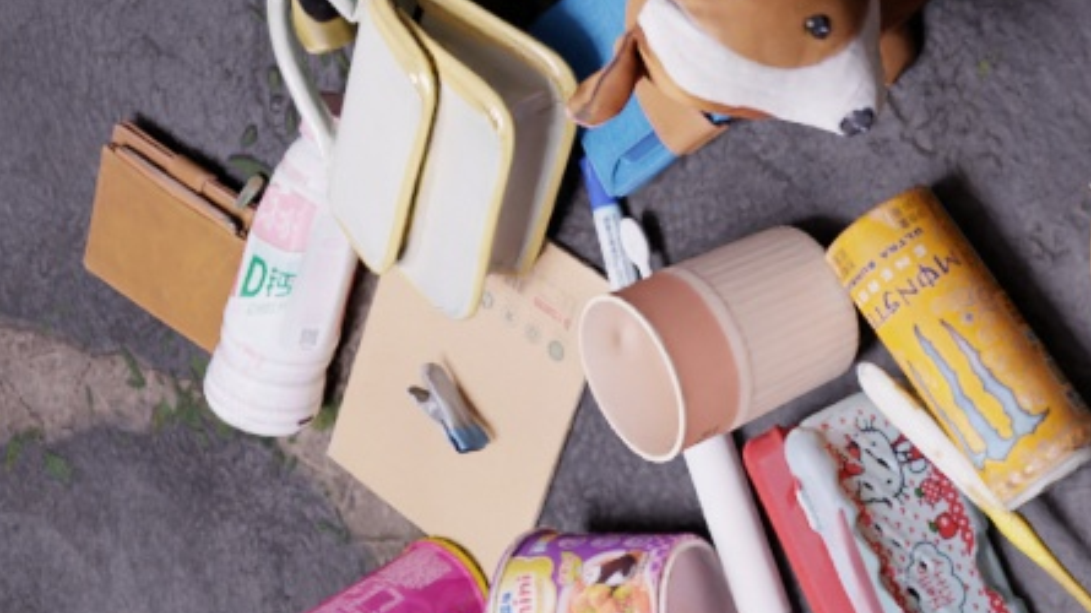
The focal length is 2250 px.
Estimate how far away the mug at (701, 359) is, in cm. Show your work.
Edges: (593, 400), (841, 283)
Physical size ≈ 13.0 cm
Size in the image = √((841 − 593)² + (400 − 283)²) = 274 px
Depth = focal length × physical size ÷ size in the image = 2250 × 13.0 ÷ 274 = 106.8 cm
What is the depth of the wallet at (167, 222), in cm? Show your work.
Edges: (119, 122), (207, 350)
Physical size ≈ 14.5 cm
Size in the image = √((207 − 119)² + (350 − 122)²) = 244 px
Depth = focal length × physical size ÷ size in the image = 2250 × 14.5 ÷ 244 = 133.7 cm
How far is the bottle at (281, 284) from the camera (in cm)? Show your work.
Edges: (318, 143), (236, 429)
Physical size ≈ 16.6 cm
Size in the image = √((318 − 236)² + (429 − 143)²) = 298 px
Depth = focal length × physical size ÷ size in the image = 2250 × 16.6 ÷ 298 = 125.3 cm
